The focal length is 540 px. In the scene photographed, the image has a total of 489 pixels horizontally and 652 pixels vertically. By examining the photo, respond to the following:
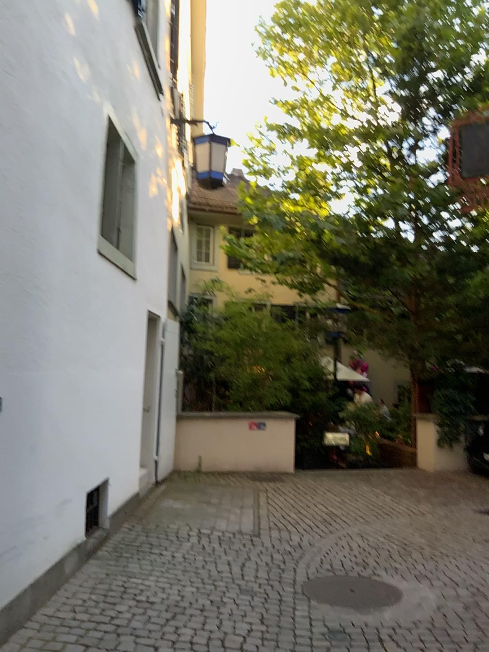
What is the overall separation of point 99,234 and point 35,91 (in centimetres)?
143

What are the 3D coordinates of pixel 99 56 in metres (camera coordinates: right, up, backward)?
(-1.06, 1.93, -4.00)

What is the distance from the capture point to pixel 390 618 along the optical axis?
11.8 feet

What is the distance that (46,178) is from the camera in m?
3.05

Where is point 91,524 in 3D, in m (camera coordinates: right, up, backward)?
(-1.14, -1.54, -4.07)

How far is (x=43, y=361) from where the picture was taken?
3105 millimetres

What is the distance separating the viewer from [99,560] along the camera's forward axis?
4027 millimetres

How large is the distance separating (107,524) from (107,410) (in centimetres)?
94

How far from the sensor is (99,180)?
4.14 meters

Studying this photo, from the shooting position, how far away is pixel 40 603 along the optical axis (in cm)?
321

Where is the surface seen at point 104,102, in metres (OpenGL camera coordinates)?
(-1.07, 1.67, -4.20)

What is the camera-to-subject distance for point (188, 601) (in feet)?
11.9

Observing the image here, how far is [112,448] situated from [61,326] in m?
1.61

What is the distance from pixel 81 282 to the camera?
3.75m

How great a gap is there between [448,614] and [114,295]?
3458 millimetres

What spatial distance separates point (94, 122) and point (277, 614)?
363 cm

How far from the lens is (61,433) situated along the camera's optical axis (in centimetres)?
342
